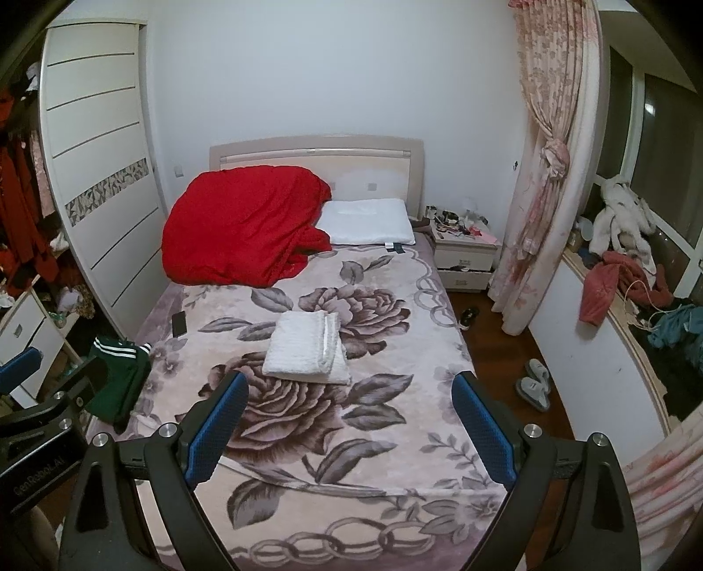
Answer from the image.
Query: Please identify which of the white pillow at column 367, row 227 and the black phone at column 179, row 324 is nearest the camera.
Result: Looks like the black phone.
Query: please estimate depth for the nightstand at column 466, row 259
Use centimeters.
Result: Roughly 169.0 centimeters from the viewpoint.
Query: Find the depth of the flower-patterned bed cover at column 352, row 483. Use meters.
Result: About 0.639 meters from the camera.
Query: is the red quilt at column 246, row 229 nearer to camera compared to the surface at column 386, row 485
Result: No
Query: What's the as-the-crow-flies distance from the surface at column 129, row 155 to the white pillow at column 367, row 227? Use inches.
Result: Straight line: 67.4 inches.
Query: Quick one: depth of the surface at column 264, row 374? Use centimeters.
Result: Depth: 91.2 centimeters.
